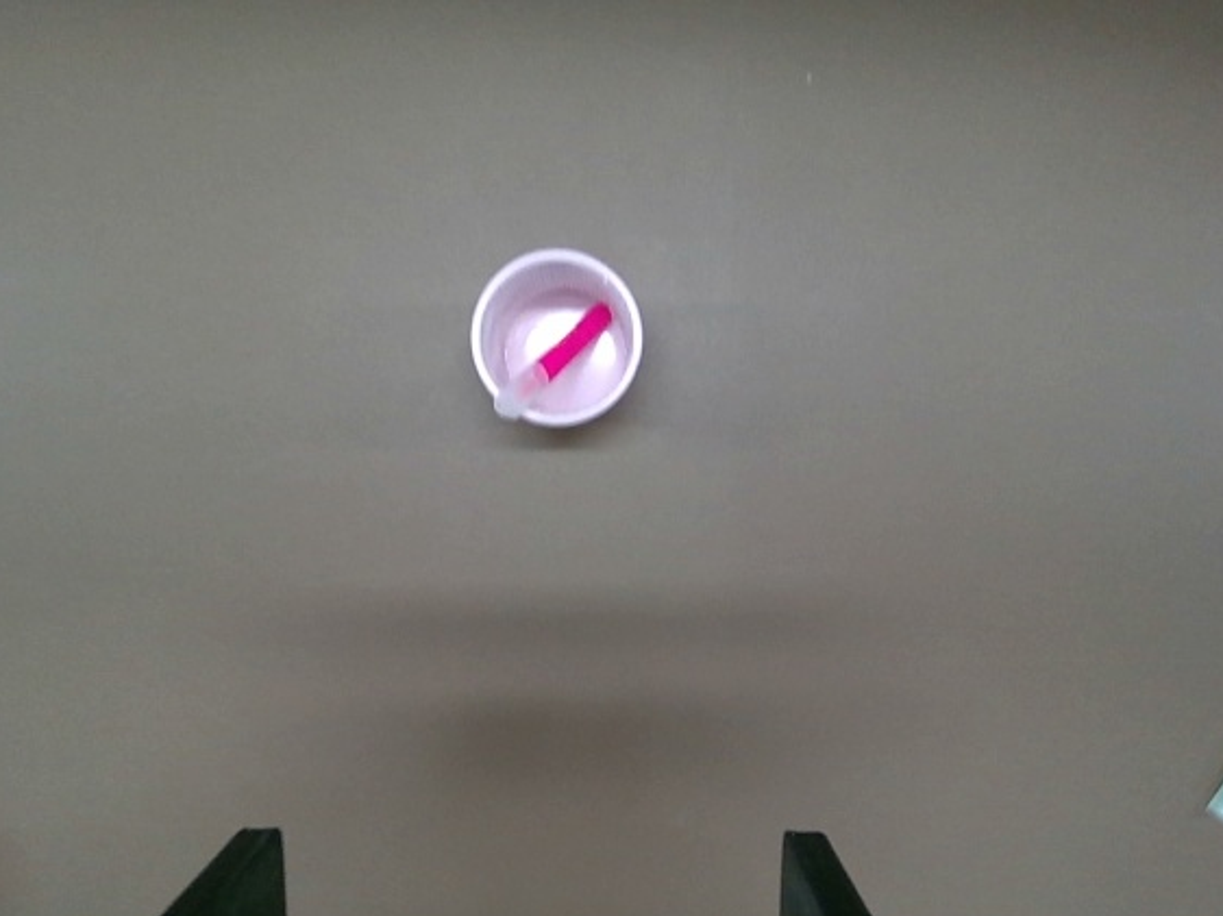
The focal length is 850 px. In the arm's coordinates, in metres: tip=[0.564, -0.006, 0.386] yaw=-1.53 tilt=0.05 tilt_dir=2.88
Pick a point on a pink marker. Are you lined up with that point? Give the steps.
Pink marker: at (519, 392)
Where the gripper would land: (584, 544)
Offset right in the image ≈ -0.028 m
Offset up in the image ≈ 0.095 m
Image right, in the arm's axes = (cos(yaw), sin(yaw)) = (cos(-1.53), sin(-1.53)) = (0.041, -0.999)
Image up, in the arm's axes = (-sin(yaw), cos(yaw)) = (0.999, 0.041)
Move = offset right * image right + offset up * image up = -0.028 * (0.041, -0.999) + 0.095 * (0.999, 0.041) = (0.094, 0.032) m
New position = tip + move = (0.564, -0.006) + (0.094, 0.032) = (0.658, 0.026) m
Distance to move = sqrt(0.094^2 + 0.032^2) = 0.099 m
Lined up (within 0.02 m)? 0.099 >= 0.02, so no
